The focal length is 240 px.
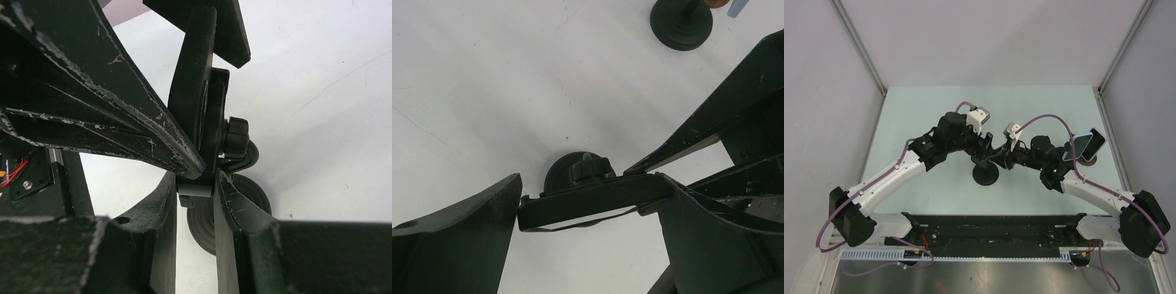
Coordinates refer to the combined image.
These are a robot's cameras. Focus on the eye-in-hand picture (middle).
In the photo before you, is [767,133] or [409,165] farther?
[409,165]

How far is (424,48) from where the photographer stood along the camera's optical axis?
0.376 meters

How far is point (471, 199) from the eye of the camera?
107mm

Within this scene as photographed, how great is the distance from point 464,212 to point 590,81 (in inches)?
13.32

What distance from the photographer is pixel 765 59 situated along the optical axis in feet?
0.334

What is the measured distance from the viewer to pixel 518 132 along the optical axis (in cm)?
36.8

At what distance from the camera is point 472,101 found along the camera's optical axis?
369 mm

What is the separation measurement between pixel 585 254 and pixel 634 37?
0.372 meters

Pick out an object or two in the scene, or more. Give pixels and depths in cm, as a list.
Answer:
- phone (588, 204): 12.3 cm

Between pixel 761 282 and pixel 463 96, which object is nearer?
pixel 761 282

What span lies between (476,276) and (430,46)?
42.0 cm

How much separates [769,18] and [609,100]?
0.372 m

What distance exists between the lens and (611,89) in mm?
397

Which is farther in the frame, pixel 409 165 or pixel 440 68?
pixel 440 68

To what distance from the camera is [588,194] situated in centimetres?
12.4

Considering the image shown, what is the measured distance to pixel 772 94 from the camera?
0.106 meters

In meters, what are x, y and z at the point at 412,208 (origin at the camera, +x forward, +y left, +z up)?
(0.333, 0.254, -0.080)

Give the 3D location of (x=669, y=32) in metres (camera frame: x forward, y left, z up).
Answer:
(0.413, -0.138, 0.211)
